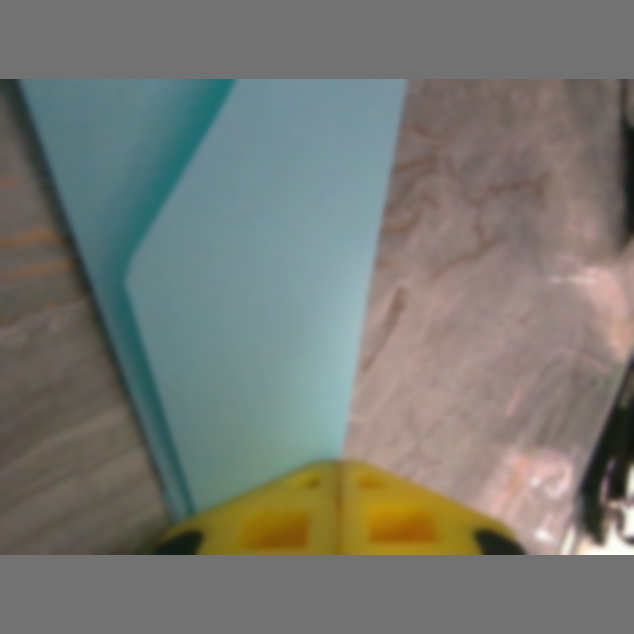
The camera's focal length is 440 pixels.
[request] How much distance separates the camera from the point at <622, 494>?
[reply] 29.5 centimetres.
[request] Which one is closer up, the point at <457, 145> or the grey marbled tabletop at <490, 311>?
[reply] The point at <457, 145>.
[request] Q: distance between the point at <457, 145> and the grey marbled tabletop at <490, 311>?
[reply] 5.6 centimetres.
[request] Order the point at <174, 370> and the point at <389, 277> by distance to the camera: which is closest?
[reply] The point at <174, 370>.
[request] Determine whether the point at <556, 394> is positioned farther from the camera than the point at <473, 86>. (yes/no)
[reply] Yes.
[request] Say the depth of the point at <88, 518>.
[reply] 6.2 centimetres.
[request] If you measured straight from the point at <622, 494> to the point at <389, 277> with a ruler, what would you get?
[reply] 30.6 centimetres.
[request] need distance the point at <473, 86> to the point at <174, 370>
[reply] 11.3 centimetres.
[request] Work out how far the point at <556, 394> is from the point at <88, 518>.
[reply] 21.1 centimetres.
